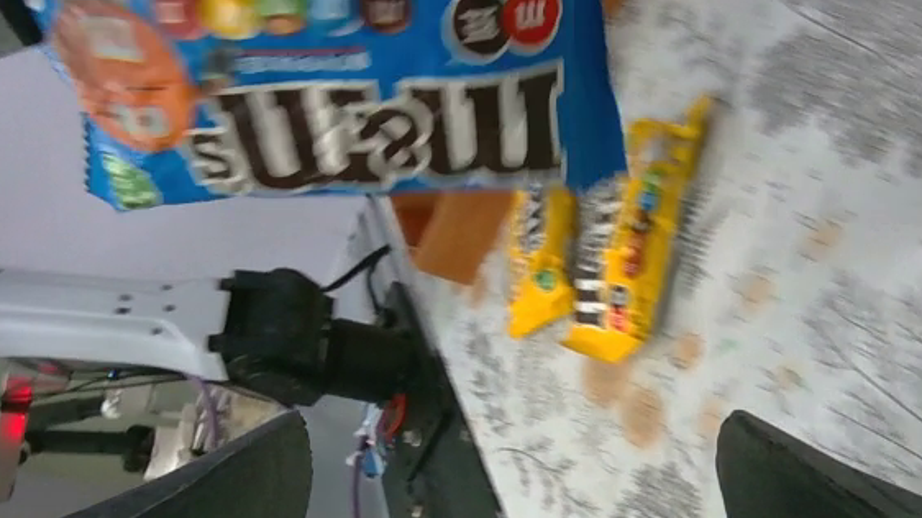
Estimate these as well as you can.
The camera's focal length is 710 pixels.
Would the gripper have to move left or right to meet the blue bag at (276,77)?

Going by the photo, left.

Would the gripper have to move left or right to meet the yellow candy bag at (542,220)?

Going by the photo, right.

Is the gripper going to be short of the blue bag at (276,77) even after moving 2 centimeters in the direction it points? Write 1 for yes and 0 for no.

1

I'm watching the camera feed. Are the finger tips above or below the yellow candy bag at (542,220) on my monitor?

The finger tips appear below the yellow candy bag at (542,220) in the picture.

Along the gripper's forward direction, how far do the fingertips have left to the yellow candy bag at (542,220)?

235 millimeters.

